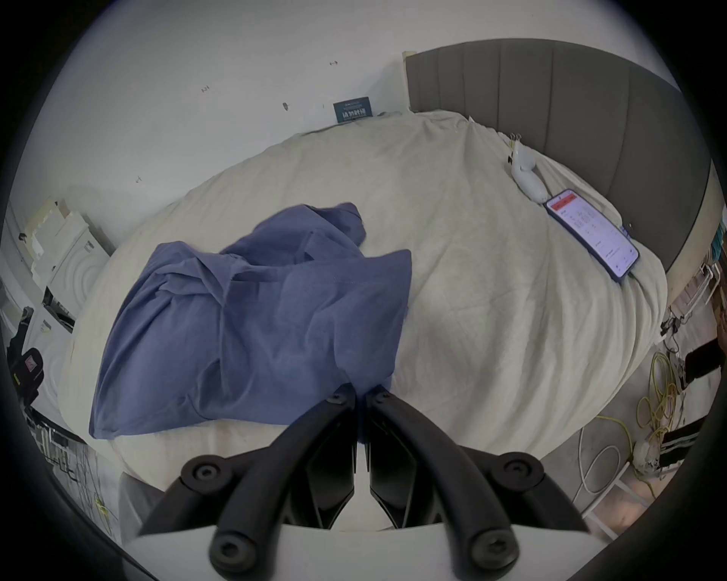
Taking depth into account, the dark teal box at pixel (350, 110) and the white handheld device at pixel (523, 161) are 0.94 m apart.
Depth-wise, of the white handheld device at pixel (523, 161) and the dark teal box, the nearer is the white handheld device.
